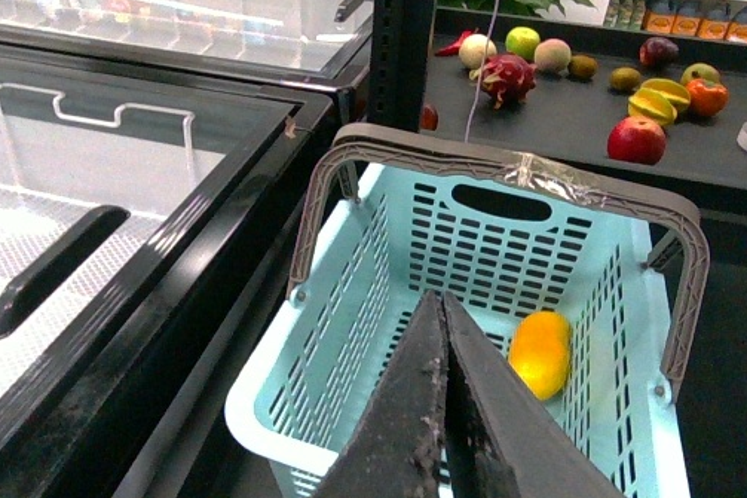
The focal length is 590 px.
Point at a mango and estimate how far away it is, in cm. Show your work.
Pixel: (541, 351)
Opposite edges: (509, 351), (571, 358)
Apparent size = sqrt((571 - 509)^2 + (358 - 351)^2) = 62 px
True size ≈ 6.3 cm
Distance from the camera = focal length * true size / apparent size = 590 * 6.3 / 62 = 60.0 cm
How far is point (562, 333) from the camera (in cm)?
63.2
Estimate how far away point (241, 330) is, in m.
0.599
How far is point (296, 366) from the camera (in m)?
0.450
